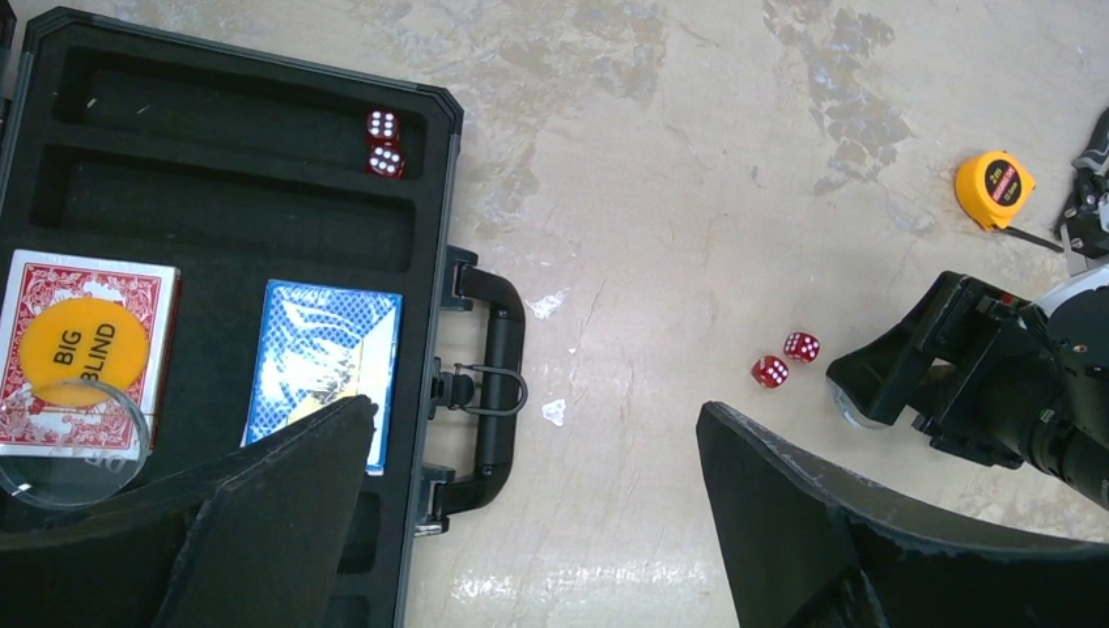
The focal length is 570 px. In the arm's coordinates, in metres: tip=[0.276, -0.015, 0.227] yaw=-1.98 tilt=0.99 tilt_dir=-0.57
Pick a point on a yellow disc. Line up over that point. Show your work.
Yellow disc: pixel (86, 343)
Spot straight below the gripper: (469, 400)
Error right in the picture ≈ -0.178 m
Error up in the picture ≈ 0.025 m
Picture right, in the arm's axes = (cos(yaw), sin(yaw)) = (cos(-1.98), sin(-1.98)) = (-0.398, -0.917)
Picture up, in the arm's axes = (-sin(yaw), cos(yaw)) = (0.917, -0.398)
Move = error right · picture right + error up · picture up = -0.178 · (-0.398, -0.917) + 0.025 · (0.917, -0.398) = (0.094, 0.153) m
Goal = tip + move = (0.276, -0.015) + (0.094, 0.153) = (0.370, 0.138) m
Length of the move = √(0.094² + 0.153²) = 0.180 m
Lined up before moving (within 0.02 m)? 0.180 ≥ 0.02, so no
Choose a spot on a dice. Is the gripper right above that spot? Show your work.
Dice: pixel (768, 372)
Spot straight below the gripper: (469, 400)
Error right in the picture ≈ 0.211 m
Error up in the picture ≈ 0.021 m
Picture right, in the arm's axes = (cos(yaw), sin(yaw)) = (cos(-1.98), sin(-1.98)) = (-0.398, -0.917)
Picture up, in the arm's axes = (-sin(yaw), cos(yaw)) = (0.917, -0.398)
Move = error right · picture right + error up · picture up = 0.211 · (-0.398, -0.917) + 0.021 · (0.917, -0.398) = (-0.065, -0.202) m
Goal = tip + move = (0.276, -0.015) + (-0.065, -0.202) = (0.211, -0.217) m
Length of the move = √((-0.065)² + (-0.202)²) = 0.212 m
Lined up (within 0.02 m)? 0.212 ≥ 0.02, so no
